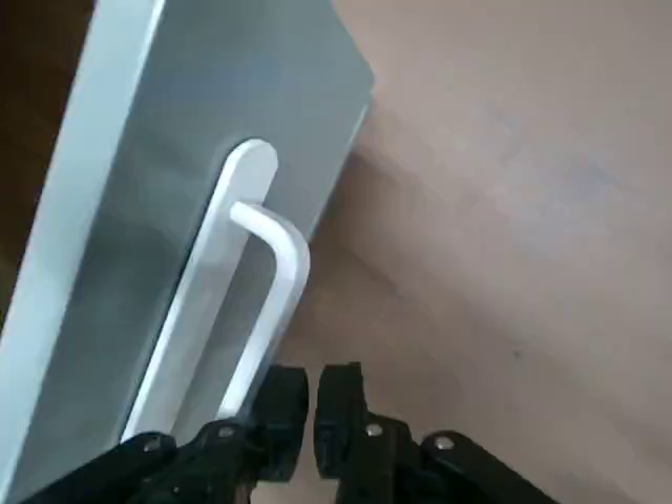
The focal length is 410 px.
Q1. Please report the distance between the lens and the surface at 491,87. Use cm.
A1. The surface at 491,87 sits about 33.9 cm away.

Q2. Along the viewing direction, how far away is the surface at 588,195? Use cm.
A2. It's roughly 32.6 cm from the lens.

Q3. What's the depth to the surface at 463,315? Use cm.
A3. The depth is 36.4 cm.

Q4. distance camera the surface at 387,302
Use cm.
A4. The depth is 38.3 cm.

Q5. Depth reading at the surface at 400,89? Use cm.
A5. 36.1 cm, roughly.

Q6. At what distance from the camera does the surface at 393,293 appear? Use cm.
A6. Its depth is about 38.1 cm.

Q7. what is distance of the surface at 625,415 to the camera
Use cm.
A7. Somewhere near 33.4 cm.

